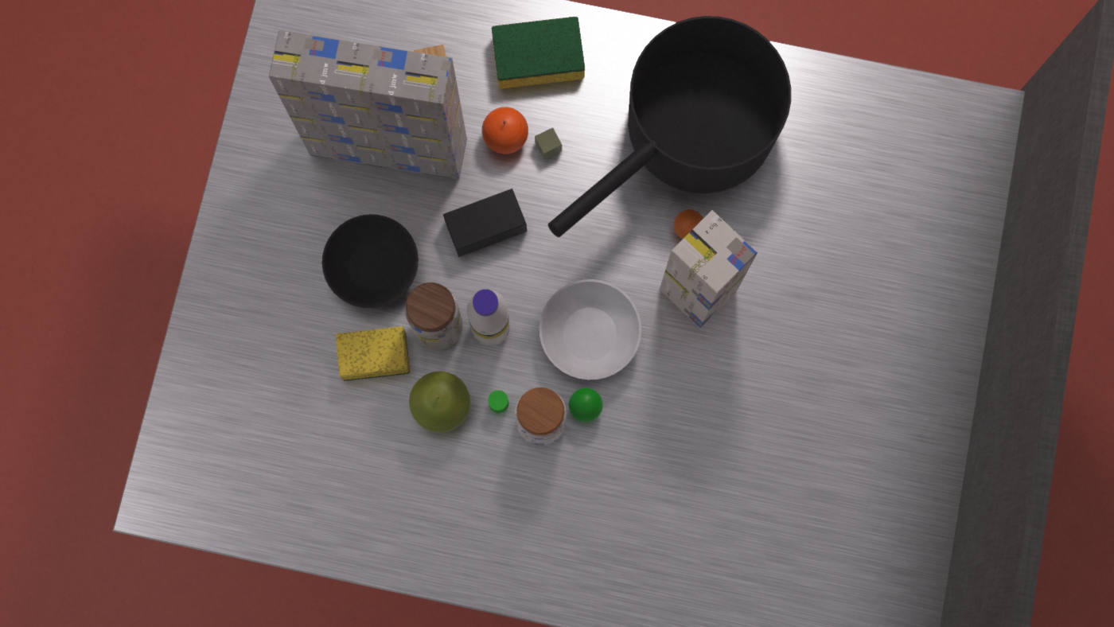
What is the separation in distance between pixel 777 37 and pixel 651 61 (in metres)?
0.828

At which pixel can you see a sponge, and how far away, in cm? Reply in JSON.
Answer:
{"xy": [372, 353], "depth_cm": 189.6}

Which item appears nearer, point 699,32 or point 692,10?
point 699,32

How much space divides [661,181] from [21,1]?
1.393m

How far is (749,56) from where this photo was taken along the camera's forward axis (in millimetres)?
1964

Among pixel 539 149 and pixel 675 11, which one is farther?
pixel 675 11

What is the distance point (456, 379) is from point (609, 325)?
0.690ft

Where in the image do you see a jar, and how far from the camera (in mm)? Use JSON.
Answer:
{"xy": [540, 416], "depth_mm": 1818}

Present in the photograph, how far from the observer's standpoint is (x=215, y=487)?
1897 millimetres

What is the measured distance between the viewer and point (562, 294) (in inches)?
75.53

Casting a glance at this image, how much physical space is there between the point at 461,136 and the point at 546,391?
349mm

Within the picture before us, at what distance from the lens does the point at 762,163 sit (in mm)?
1970

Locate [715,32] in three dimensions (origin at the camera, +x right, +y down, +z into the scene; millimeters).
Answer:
(202, -358, 1939)

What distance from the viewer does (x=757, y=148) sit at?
1.981 meters

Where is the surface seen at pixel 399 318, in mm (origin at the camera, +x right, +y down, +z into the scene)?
(-201, 7, 1940)

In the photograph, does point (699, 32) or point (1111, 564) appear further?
point (1111, 564)

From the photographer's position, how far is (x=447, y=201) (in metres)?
1.971

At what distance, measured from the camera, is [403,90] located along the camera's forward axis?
169.3 cm

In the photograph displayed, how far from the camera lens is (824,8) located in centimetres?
273.5
